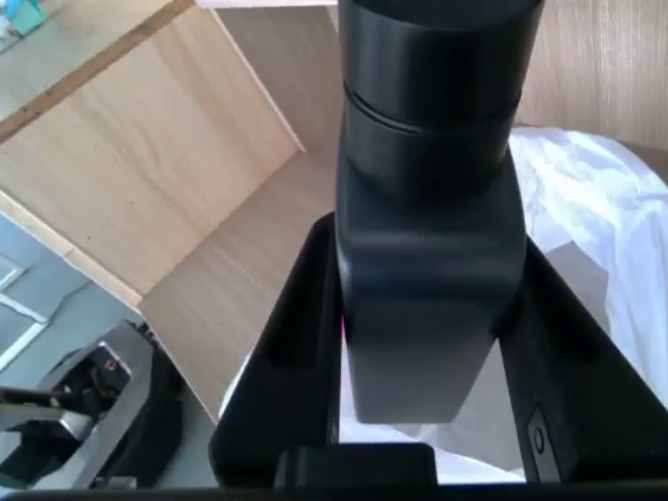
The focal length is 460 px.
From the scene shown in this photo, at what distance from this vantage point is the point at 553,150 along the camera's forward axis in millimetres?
345

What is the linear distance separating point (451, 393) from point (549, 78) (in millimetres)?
439

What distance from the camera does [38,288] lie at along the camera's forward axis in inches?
100.60

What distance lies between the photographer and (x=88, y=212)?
23.70 inches

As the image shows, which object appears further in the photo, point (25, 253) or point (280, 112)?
point (25, 253)

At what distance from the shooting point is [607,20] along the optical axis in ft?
1.210

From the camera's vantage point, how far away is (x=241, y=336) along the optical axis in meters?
0.530

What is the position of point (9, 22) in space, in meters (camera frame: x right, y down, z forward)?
(-0.650, -0.458, 0.966)

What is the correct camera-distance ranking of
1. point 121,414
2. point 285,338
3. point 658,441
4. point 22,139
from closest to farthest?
point 658,441 → point 285,338 → point 22,139 → point 121,414

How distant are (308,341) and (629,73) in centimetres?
44.2

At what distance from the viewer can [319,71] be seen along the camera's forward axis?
68.4 cm

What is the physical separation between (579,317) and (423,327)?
3.1 cm

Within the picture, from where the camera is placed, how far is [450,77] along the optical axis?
0.060m

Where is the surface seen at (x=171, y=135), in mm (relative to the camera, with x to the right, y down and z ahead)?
(-212, -151, 618)

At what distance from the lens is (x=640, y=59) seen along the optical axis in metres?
0.370

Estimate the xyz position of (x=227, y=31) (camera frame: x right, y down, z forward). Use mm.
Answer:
(-136, -282, 597)

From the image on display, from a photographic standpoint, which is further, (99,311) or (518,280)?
(99,311)

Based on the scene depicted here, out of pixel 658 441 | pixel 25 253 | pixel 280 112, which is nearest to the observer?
pixel 658 441

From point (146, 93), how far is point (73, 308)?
2096 millimetres

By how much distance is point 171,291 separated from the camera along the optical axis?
0.649 meters

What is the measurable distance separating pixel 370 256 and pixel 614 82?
1.457 ft

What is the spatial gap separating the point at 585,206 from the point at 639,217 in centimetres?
4.9

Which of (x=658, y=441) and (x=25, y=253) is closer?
(x=658, y=441)
